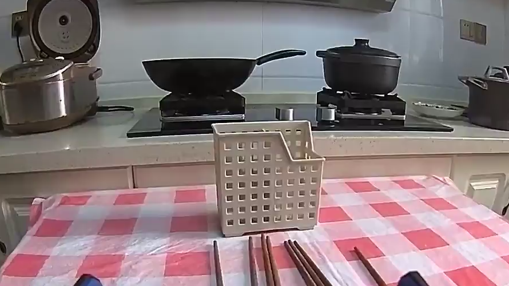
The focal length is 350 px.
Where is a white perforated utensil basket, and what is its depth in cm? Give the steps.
Position in the image: (269, 167)
Endpoints: (216, 180), (322, 173)
Span in the image = sqrt((322 - 216)^2 + (180 - 173)^2) = 106 px
Real span ≈ 14.7 cm
Depth = focal length * real span / span in the image = 350 * 14.7 / 106 = 48.5 cm
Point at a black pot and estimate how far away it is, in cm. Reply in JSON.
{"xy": [358, 69], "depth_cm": 88.9}
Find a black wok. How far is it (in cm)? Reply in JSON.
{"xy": [199, 76], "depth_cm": 82.5}
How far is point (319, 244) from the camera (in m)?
0.476
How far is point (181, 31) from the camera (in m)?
1.135
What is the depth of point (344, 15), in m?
1.201
